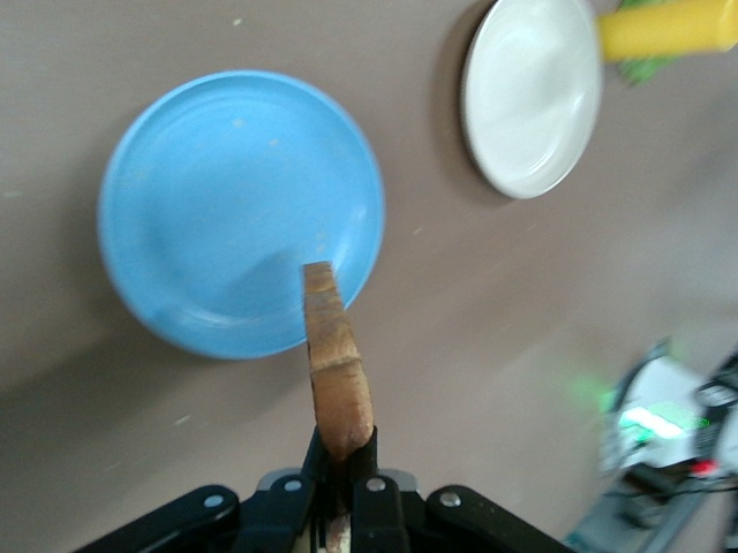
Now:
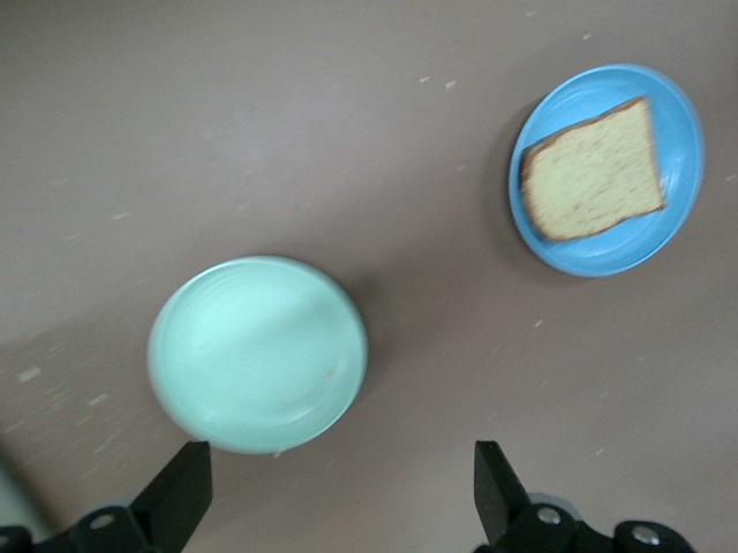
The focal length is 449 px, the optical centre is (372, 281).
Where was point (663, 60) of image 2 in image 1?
[364, 75]
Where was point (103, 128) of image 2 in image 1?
out of view
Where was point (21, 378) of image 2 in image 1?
out of view
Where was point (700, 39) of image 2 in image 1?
[403, 58]
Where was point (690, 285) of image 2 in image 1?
[405, 336]
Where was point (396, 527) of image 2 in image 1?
out of view
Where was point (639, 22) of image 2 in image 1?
[331, 20]
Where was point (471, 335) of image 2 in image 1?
[116, 435]
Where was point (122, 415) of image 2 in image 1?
out of view
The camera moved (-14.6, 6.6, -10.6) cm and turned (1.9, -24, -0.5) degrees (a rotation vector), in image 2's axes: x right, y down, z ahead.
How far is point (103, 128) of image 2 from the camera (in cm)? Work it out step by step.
Same point in image 1: out of view, so can't triangulate
Depth ≈ 38.2 cm
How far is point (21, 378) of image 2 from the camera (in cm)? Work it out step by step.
Same point in image 1: out of view, so can't triangulate
Depth ≈ 42.2 cm
